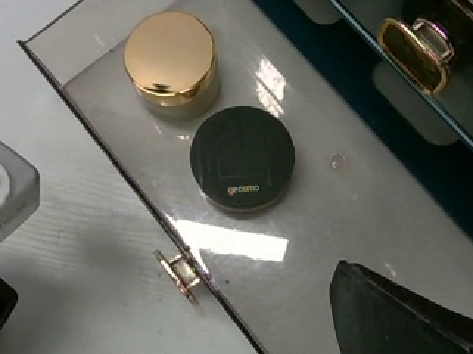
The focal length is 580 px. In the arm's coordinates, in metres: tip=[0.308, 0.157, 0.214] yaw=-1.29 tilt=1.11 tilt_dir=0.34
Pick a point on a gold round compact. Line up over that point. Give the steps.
Gold round compact: pixel (171, 58)
Spot straight below the gripper: (203, 313)
Gap right in the image ~ -0.012 m
Gap up in the image ~ 0.145 m
Image right, in the arm's axes = (cos(yaw), sin(yaw)) = (cos(-1.29), sin(-1.29)) = (0.277, -0.961)
Image up, in the arm's axes = (-sin(yaw), cos(yaw)) = (0.961, 0.277)
Move = gap right * image right + gap up * image up = -0.012 * (0.277, -0.961) + 0.145 * (0.961, 0.277) = (0.136, 0.052) m
New position = tip + move = (0.308, 0.157) + (0.136, 0.052) = (0.444, 0.209) m
Distance to move = sqrt(0.136**2 + 0.052**2) = 0.146 m
Already lined up (within 0.02 m)? 0.146 >= 0.02, so no
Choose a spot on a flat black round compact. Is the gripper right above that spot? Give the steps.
Flat black round compact: pixel (242, 160)
Spot straight below the gripper: (203, 313)
Gap right in the image ~ 0.027 m
Gap up in the image ~ 0.087 m
Image right, in the arm's axes = (cos(yaw), sin(yaw)) = (cos(-1.29), sin(-1.29)) = (0.277, -0.961)
Image up, in the arm's axes = (-sin(yaw), cos(yaw)) = (0.961, 0.277)
Move = gap right * image right + gap up * image up = 0.027 * (0.277, -0.961) + 0.087 * (0.961, 0.277) = (0.091, -0.002) m
New position = tip + move = (0.308, 0.157) + (0.091, -0.002) = (0.399, 0.155) m
Distance to move = sqrt(0.091**2 + (-0.002)**2) = 0.091 m
Lined up (within 0.02 m)? 0.091 >= 0.02, so no
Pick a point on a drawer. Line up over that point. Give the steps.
Drawer: pixel (314, 232)
Spot straight below the gripper: (203, 313)
Gap right in the image ~ 0.070 m
Gap up in the image ~ 0.048 m
Image right, in the arm's axes = (cos(yaw), sin(yaw)) = (cos(-1.29), sin(-1.29)) = (0.277, -0.961)
Image up, in the arm's axes = (-sin(yaw), cos(yaw)) = (0.961, 0.277)
Move = gap right * image right + gap up * image up = 0.070 * (0.277, -0.961) + 0.048 * (0.961, 0.277) = (0.066, -0.054) m
New position = tip + move = (0.308, 0.157) + (0.066, -0.054) = (0.374, 0.103) m
Distance to move = sqrt(0.066**2 + (-0.054)**2) = 0.085 m
Already lined up (within 0.02 m)? 0.085 >= 0.02, so no
